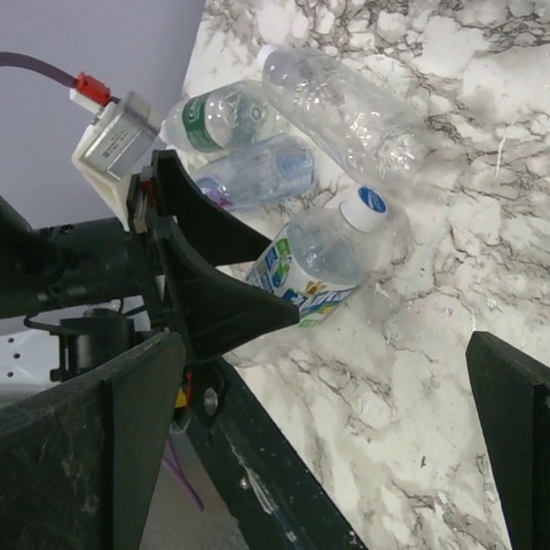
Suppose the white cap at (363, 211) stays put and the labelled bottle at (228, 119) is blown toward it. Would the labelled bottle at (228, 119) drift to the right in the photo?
Yes.
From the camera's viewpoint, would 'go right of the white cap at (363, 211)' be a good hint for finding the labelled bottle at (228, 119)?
No.
